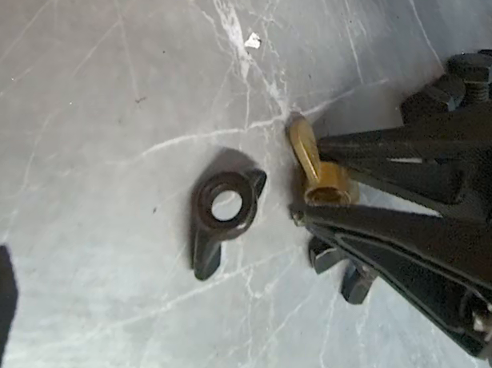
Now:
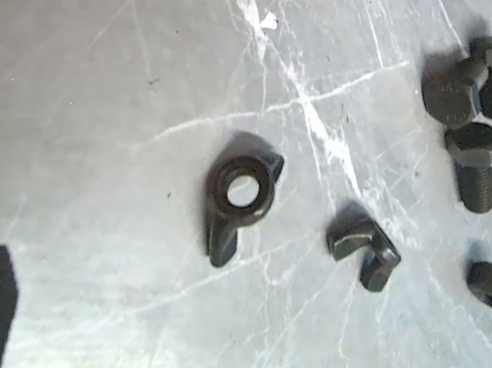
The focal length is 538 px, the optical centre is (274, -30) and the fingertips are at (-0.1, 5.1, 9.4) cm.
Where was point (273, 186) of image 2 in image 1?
[256, 201]
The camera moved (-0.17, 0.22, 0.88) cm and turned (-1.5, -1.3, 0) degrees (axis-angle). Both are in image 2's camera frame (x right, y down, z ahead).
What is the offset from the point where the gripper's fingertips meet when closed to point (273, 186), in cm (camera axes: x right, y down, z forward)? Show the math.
In image 1: (256, 201)
Lens distortion: small
With the camera's turn undone = (256, 201) rotated by (1.5, 1.3, 0) degrees = (268, 184)
Disparity in x = 268 - 273 = -5 px, too small to triangulate
Depth ~ 17.4 cm
Right of the camera ~ 0.0 cm
Down from the camera ~ 6.6 cm
Offset = (right, down, depth) - fingertips = (0.0, 6.6, 17.4) - (-0.1, 5.1, 9.4) = (0.1, 1.5, 8.0) cm
Between the fingers? no
